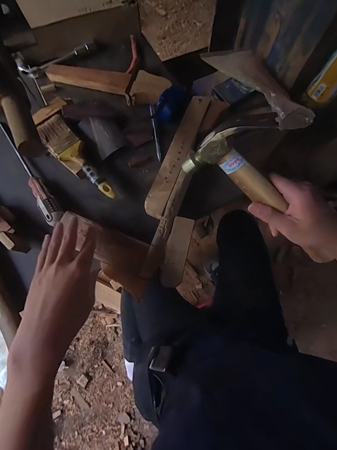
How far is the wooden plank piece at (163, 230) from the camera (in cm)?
37.7
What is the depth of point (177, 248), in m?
0.361
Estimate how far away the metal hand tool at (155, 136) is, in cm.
46.1
